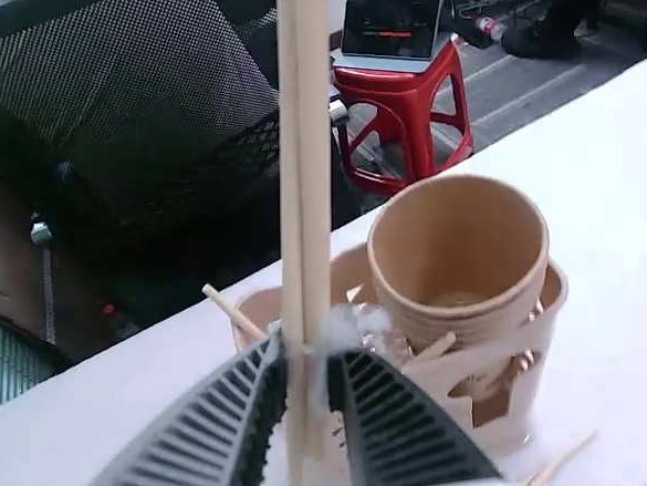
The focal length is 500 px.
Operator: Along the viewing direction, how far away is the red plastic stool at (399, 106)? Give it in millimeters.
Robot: 1150mm
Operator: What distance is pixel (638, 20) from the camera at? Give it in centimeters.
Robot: 162.6cm
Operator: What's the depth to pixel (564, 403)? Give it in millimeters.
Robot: 312mm
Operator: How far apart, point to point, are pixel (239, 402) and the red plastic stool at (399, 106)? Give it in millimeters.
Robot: 1116mm
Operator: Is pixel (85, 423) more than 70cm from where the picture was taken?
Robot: no
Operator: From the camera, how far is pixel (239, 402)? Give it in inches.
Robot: 4.1in
